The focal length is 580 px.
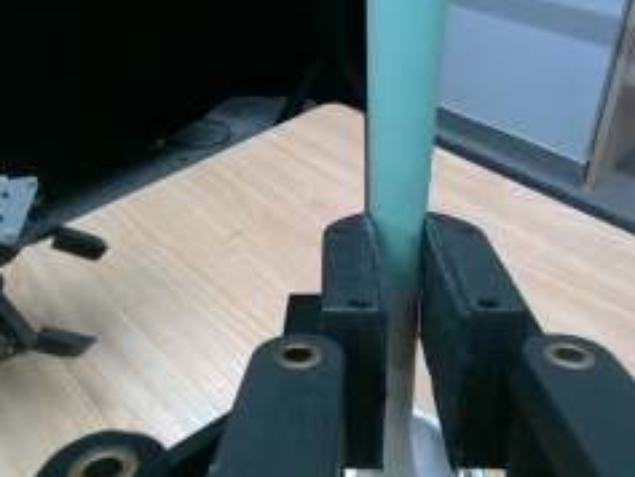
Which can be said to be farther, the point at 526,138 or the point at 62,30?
the point at 526,138

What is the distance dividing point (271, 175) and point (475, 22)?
1.23 meters

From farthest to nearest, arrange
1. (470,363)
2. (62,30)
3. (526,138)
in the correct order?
(526,138) > (62,30) > (470,363)

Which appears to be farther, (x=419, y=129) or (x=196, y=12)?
(x=196, y=12)

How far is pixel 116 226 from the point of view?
0.64m

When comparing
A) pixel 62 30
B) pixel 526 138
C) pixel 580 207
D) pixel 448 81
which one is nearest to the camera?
pixel 62 30

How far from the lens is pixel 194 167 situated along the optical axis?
2.346 feet

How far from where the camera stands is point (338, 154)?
72.3 cm

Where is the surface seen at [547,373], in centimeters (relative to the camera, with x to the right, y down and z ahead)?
(2.6, 1.5, 6.5)

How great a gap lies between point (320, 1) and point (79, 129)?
750 millimetres

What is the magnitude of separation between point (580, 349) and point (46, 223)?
47.0cm

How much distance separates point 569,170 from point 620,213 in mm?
198

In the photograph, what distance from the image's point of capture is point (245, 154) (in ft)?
2.41

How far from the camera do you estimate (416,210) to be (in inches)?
3.66

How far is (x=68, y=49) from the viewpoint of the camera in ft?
4.56

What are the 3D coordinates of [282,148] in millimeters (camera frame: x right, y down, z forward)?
(-43, -114, 742)

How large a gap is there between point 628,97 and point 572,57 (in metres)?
0.20

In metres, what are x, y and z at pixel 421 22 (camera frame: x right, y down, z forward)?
(0.014, -0.029, 0.077)

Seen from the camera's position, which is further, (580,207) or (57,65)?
(580,207)

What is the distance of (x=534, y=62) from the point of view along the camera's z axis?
1.59m

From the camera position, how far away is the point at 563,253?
0.56 meters

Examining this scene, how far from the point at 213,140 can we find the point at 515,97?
92.0 cm

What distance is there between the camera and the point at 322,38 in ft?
5.64
